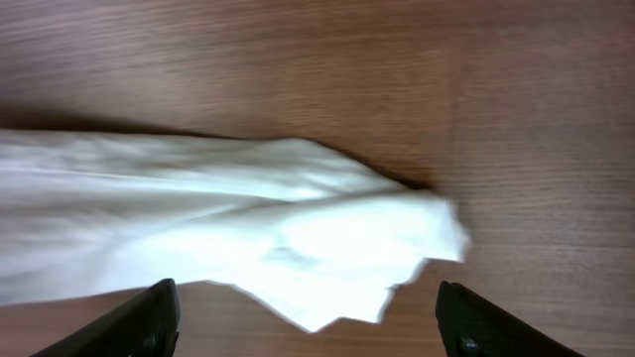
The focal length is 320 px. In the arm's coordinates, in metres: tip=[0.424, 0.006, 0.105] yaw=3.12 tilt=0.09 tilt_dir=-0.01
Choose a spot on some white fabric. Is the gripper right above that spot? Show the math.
White fabric: pixel (268, 217)
Where the gripper would land: (333, 157)
Offset right in the picture: about -0.040 m
Offset up in the picture: about -0.039 m
Picture right, in the arm's axes = (cos(yaw), sin(yaw)) = (cos(3.12), sin(3.12)) = (-1.000, 0.022)
Picture up, in the arm's axes = (-sin(yaw), cos(yaw)) = (-0.022, -1.000)
Move = offset right * picture right + offset up * picture up = -0.040 * (-1.000, 0.022) + (-0.039) * (-0.022, -1.000) = (0.041, 0.038) m
New position = tip + move = (0.424, 0.006) + (0.041, 0.038) = (0.465, 0.044) m
Distance to move = sqrt(0.041^2 + 0.038^2) = 0.056 m
Lined up (within 0.02 m)? 0.056 >= 0.02, so no
